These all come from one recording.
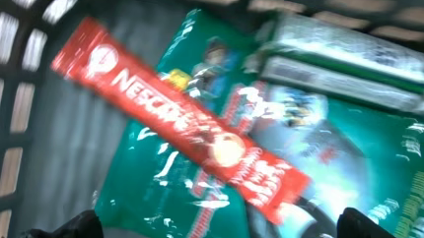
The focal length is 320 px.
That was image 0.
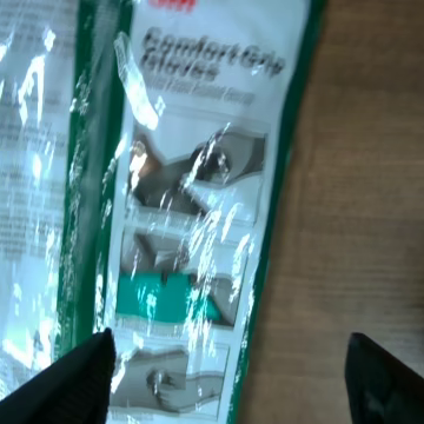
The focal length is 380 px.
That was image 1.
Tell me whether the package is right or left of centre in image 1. left
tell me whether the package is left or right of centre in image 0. right
